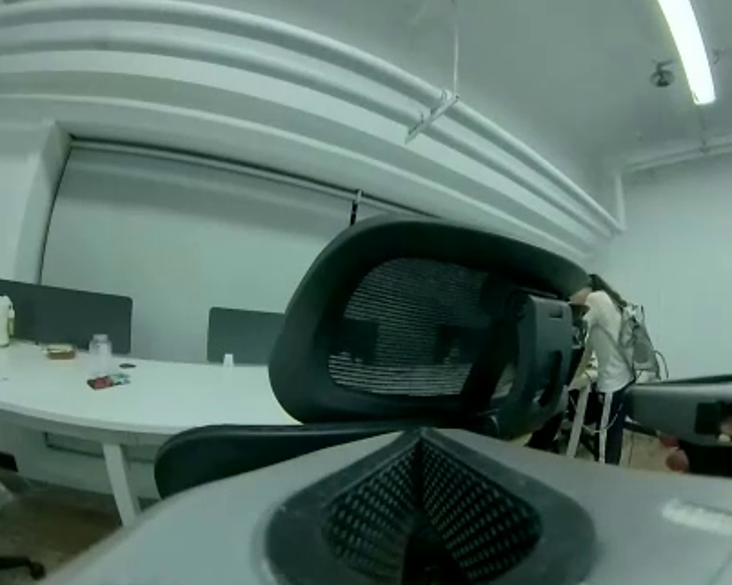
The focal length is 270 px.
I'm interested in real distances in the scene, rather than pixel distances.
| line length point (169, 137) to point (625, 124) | 3.55 m. |
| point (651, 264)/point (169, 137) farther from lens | Point (651, 264). |
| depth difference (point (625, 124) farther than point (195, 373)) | 0.73 m. |
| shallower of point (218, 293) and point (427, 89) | Point (427, 89). |
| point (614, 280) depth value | 2.19 m. |
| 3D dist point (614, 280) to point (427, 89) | 2.74 m. |
